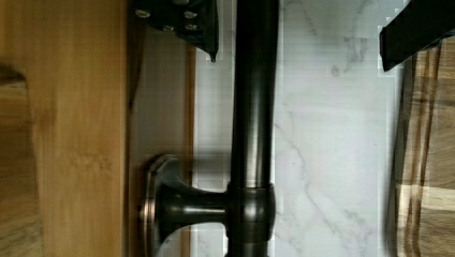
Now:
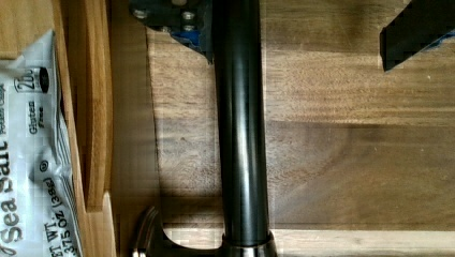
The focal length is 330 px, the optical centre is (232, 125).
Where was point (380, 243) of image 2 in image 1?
out of view
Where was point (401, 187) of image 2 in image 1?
out of view
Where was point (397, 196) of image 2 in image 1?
out of view
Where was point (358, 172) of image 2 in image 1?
out of view
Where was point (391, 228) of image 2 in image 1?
out of view
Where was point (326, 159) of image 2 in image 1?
out of view
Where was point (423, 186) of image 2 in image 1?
out of view
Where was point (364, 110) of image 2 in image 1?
out of view
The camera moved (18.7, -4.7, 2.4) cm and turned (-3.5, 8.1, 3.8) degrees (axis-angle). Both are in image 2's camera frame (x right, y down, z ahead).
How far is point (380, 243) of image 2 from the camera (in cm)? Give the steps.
Match in image 1: out of view, so can't triangulate
Depth ~ 23.1 cm
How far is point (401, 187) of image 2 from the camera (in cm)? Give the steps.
Match in image 1: out of view, so can't triangulate
Depth ~ 22.8 cm
